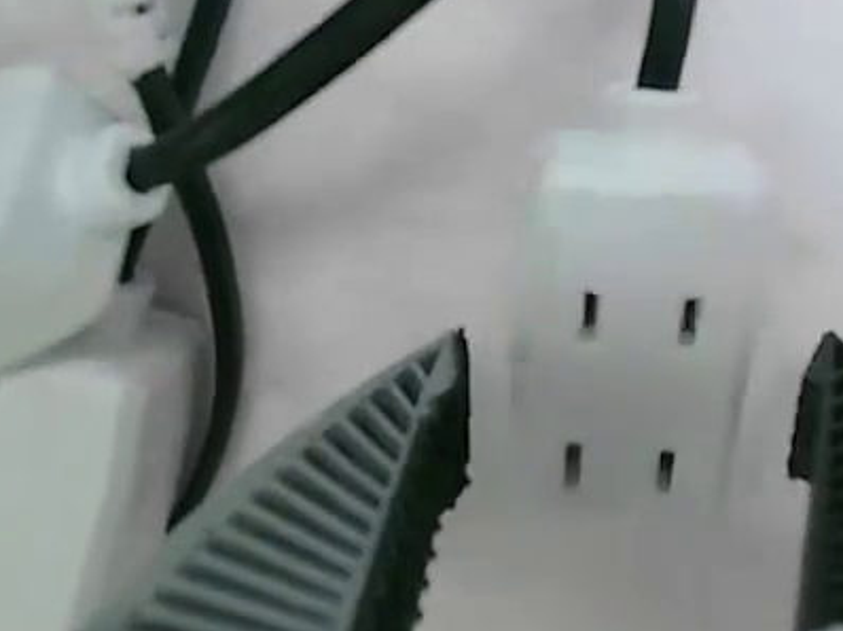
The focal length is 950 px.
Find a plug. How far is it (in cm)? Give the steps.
Position in the image: (632, 346)
Opposite edges: (615, 506), (657, 91)
Apparent span = √((657 − 615)² + (506 − 91)²) = 417 px
Actual span ≈ 5.1 cm
Depth = focal length × actual span ÷ apparent span = 950 × 5.1 ÷ 417 = 11.6 cm
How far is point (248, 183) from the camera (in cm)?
13.1
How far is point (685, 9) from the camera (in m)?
0.113
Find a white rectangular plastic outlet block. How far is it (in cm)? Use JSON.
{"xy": [70, 469], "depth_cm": 11.5}
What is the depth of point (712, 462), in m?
0.115
